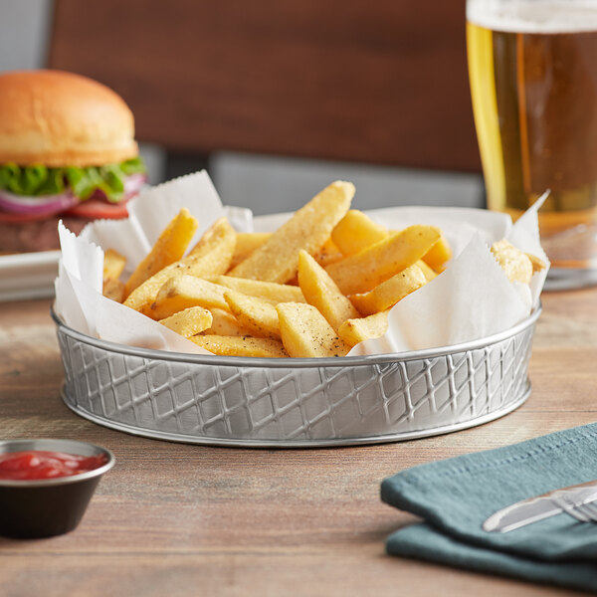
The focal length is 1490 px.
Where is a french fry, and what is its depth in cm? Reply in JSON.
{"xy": [298, 236], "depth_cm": 66.6}
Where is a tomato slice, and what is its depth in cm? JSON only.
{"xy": [99, 210], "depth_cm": 101.2}
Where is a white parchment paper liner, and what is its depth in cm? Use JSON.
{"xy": [409, 322], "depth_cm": 60.5}
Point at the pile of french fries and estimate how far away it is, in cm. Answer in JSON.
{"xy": [289, 280], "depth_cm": 66.3}
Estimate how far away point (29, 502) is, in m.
0.52
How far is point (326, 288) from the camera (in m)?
0.62
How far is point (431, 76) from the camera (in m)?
1.34
